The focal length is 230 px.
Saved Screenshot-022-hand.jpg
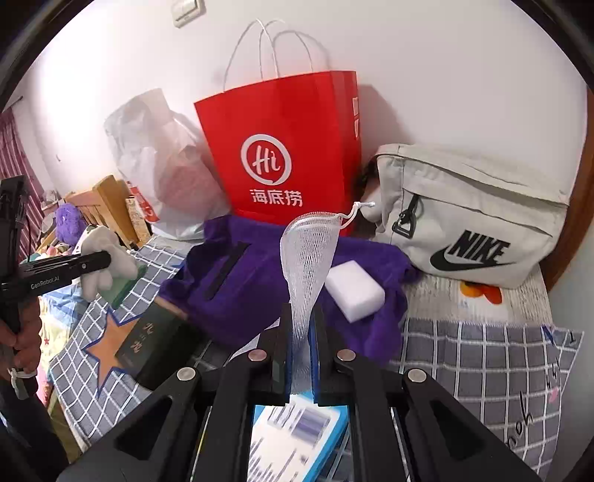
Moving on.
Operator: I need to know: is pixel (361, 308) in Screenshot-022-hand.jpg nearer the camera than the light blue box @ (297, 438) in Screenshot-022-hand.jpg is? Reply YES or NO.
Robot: NO
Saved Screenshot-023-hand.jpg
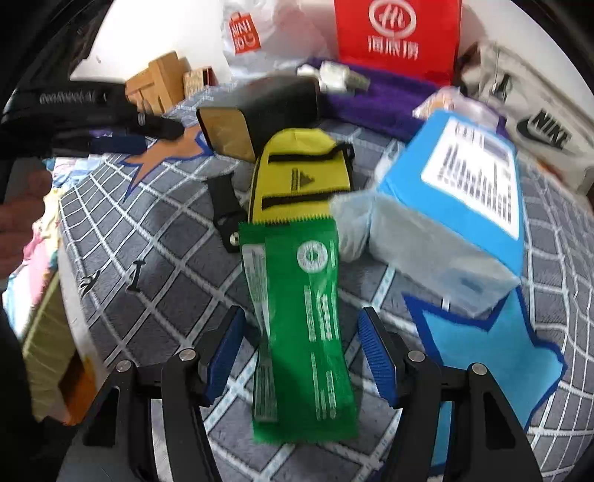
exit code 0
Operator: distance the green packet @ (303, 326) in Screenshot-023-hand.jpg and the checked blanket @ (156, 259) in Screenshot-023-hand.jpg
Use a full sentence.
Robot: The green packet @ (303, 326) in Screenshot-023-hand.jpg and the checked blanket @ (156, 259) in Screenshot-023-hand.jpg are 0.130 m apart.
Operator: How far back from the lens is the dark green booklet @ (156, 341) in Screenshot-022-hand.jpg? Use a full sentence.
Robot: The distance from the camera to the dark green booklet @ (156, 341) in Screenshot-022-hand.jpg comes out to 0.228 m.
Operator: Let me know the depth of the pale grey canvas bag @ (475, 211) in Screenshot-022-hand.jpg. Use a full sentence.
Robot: Along the camera's viewing axis, the pale grey canvas bag @ (475, 211) in Screenshot-022-hand.jpg is 0.226 m out.
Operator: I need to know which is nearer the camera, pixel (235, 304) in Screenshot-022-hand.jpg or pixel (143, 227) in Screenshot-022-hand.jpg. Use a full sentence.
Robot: Between pixel (235, 304) in Screenshot-022-hand.jpg and pixel (143, 227) in Screenshot-022-hand.jpg, the one closer to the camera is pixel (235, 304) in Screenshot-022-hand.jpg.
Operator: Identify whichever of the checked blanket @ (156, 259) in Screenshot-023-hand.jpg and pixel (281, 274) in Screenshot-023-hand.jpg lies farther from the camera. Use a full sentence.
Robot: Out of the checked blanket @ (156, 259) in Screenshot-023-hand.jpg and pixel (281, 274) in Screenshot-023-hand.jpg, the one further from the camera is the checked blanket @ (156, 259) in Screenshot-023-hand.jpg.
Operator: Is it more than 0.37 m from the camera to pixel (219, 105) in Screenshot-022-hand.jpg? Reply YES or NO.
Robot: NO
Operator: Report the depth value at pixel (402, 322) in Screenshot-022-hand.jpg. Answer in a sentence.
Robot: The distance from the camera to pixel (402, 322) in Screenshot-022-hand.jpg comes out to 0.268 m.
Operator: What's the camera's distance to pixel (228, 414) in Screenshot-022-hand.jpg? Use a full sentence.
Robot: Pixel (228, 414) in Screenshot-022-hand.jpg appears at a camera distance of 0.049 m.
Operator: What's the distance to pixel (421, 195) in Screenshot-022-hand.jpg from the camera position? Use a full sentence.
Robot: The z-distance from the camera to pixel (421, 195) in Screenshot-022-hand.jpg is 0.258 m.
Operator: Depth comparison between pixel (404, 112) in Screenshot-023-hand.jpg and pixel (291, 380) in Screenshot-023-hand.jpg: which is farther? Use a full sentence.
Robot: As for pixel (404, 112) in Screenshot-023-hand.jpg and pixel (291, 380) in Screenshot-023-hand.jpg, the farther away is pixel (404, 112) in Screenshot-023-hand.jpg.
